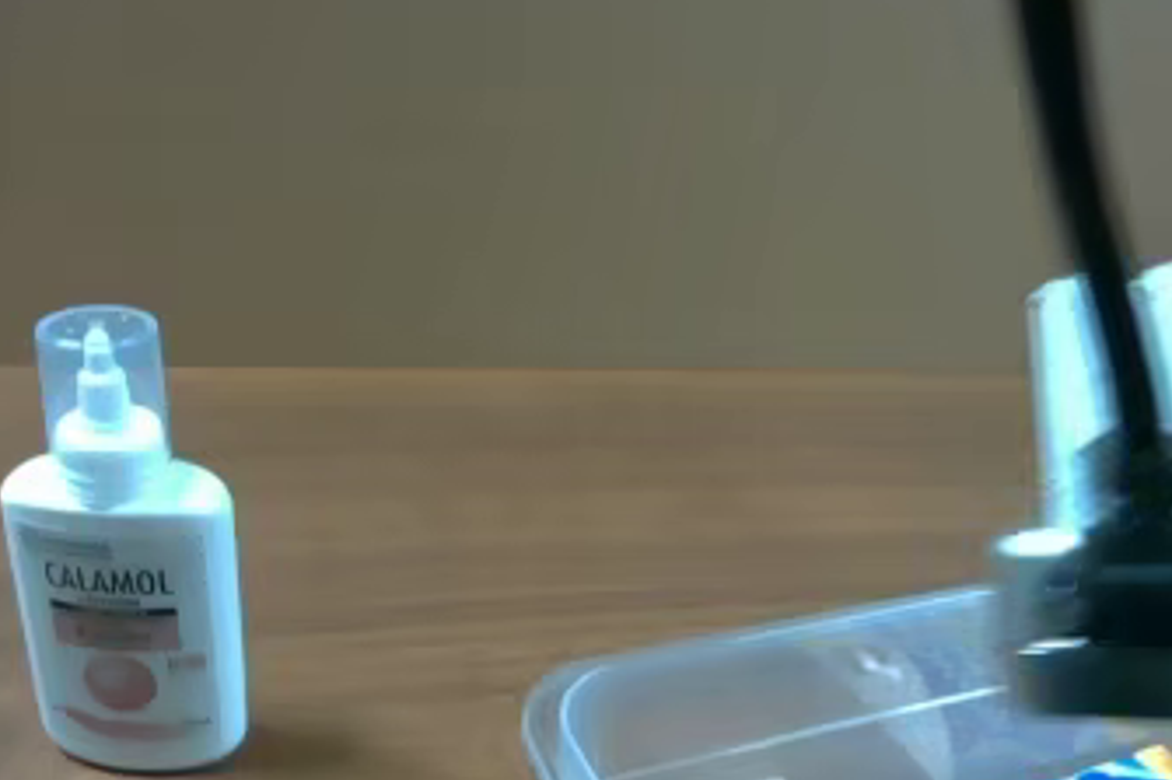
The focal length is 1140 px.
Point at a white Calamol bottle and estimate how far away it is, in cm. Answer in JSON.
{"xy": [124, 603], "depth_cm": 30.8}
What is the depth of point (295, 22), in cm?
53.1
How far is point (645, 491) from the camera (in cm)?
52.7
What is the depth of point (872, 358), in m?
0.678
